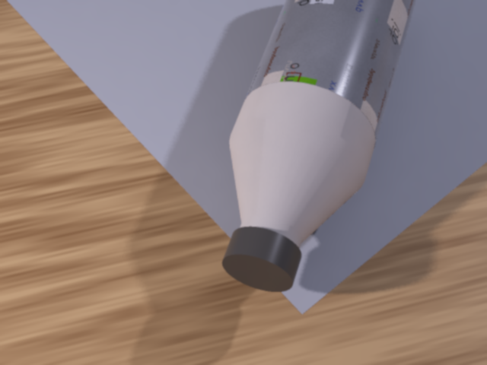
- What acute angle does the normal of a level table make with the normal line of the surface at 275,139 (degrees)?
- 30°.
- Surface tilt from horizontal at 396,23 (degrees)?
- 56°.
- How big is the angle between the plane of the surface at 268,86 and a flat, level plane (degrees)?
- 37°.
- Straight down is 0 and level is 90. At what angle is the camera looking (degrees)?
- 32°.
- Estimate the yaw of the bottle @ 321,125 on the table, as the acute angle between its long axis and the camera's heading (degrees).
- 18°.
